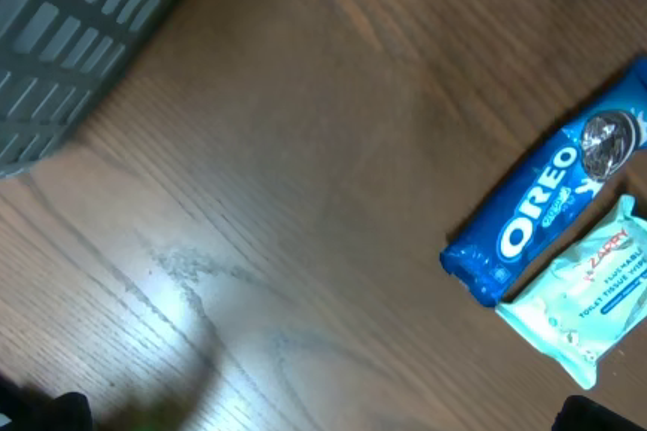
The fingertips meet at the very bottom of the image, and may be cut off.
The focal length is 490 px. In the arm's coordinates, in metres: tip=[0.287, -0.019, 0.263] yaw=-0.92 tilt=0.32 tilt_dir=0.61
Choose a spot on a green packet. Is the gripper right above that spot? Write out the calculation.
Green packet: pixel (625, 270)
Where the gripper would land: (313, 247)
Error right in the picture ~ 0.210 m
Error up in the picture ~ -0.009 m
Picture right, in the arm's axes = (cos(yaw), sin(yaw)) = (cos(-0.92), sin(-0.92)) = (0.606, -0.796)
Picture up, in the arm's axes = (-sin(yaw), cos(yaw)) = (0.796, 0.606)
Move = error right * picture right + error up * picture up = 0.210 * (0.606, -0.796) + (-0.009) * (0.796, 0.606) = (0.120, -0.173) m
Goal = tip + move = (0.287, -0.019) + (0.120, -0.173) = (0.407, -0.192) m
Distance to move = sqrt(0.120**2 + (-0.173)**2) = 0.211 m
Lined up (within 0.02 m)? 0.211 >= 0.02, so no
